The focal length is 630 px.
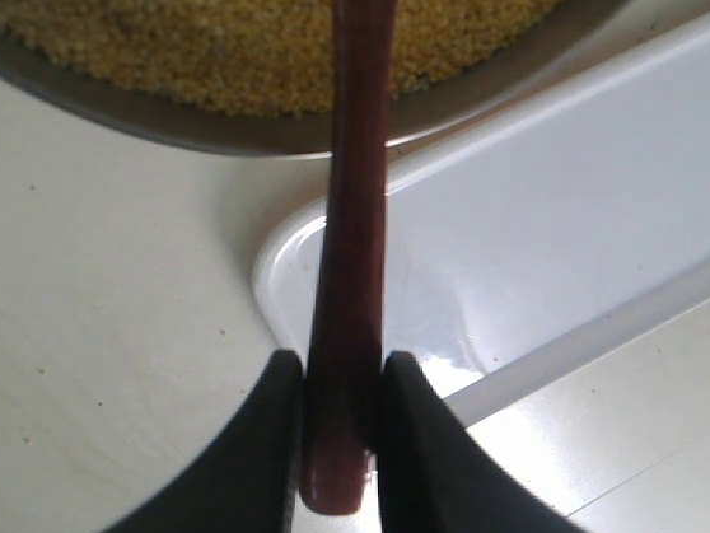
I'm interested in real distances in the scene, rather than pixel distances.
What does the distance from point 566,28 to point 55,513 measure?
26.6 cm

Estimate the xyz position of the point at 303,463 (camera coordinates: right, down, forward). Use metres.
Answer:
(-0.009, 0.034, 0.110)

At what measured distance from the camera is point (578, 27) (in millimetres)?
119

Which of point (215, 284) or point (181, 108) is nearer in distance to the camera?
point (181, 108)

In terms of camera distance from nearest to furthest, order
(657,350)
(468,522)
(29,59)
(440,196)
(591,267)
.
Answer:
(468,522), (29,59), (440,196), (591,267), (657,350)

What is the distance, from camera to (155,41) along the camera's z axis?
4.02 inches

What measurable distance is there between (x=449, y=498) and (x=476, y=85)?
0.079 meters

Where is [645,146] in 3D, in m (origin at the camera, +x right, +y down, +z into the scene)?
(0.124, -0.051, 0.269)

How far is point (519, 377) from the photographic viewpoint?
1.147ft

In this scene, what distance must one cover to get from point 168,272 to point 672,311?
11.37 inches

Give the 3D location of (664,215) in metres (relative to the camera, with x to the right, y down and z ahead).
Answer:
(0.151, -0.025, 0.310)

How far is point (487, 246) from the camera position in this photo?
10.59 inches

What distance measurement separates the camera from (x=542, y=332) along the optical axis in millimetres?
335

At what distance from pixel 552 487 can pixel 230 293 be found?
1.209ft

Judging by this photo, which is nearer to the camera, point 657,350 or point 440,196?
point 440,196

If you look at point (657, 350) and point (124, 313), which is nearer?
point (124, 313)

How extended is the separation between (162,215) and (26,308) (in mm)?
51

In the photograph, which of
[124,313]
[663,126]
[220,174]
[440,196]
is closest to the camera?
[220,174]

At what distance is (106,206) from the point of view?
18.3 centimetres

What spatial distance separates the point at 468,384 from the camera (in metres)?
0.339

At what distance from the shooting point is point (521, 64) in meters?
0.121

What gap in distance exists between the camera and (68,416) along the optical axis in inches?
9.17

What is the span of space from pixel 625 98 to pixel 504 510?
0.699 ft
